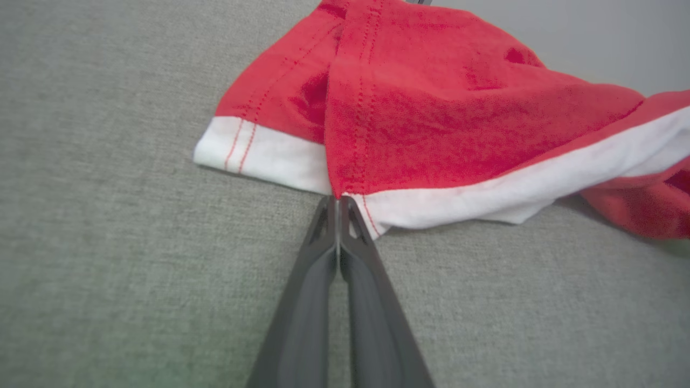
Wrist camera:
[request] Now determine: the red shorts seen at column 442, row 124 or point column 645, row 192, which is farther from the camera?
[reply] Point column 645, row 192.
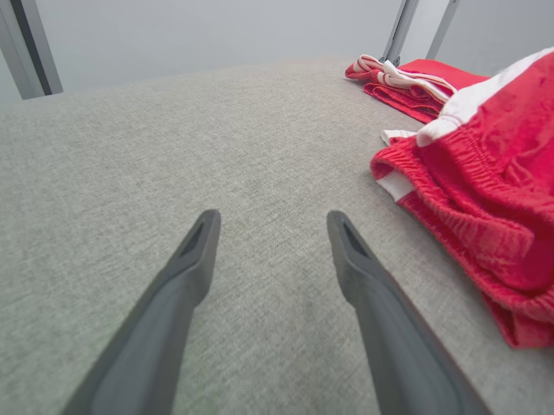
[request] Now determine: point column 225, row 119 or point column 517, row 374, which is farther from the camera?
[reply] Point column 225, row 119.
